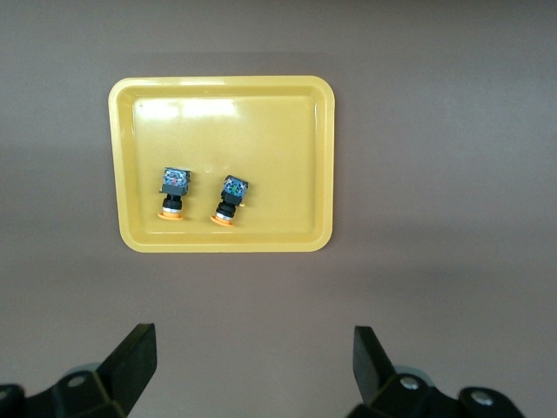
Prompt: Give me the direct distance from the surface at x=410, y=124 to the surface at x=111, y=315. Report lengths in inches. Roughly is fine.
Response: 23

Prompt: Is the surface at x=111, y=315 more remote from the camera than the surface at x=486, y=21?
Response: Yes

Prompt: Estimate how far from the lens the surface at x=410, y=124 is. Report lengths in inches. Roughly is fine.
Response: 21

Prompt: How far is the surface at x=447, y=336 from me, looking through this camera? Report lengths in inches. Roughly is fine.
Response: 23

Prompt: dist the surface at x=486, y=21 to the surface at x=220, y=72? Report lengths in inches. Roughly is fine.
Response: 16

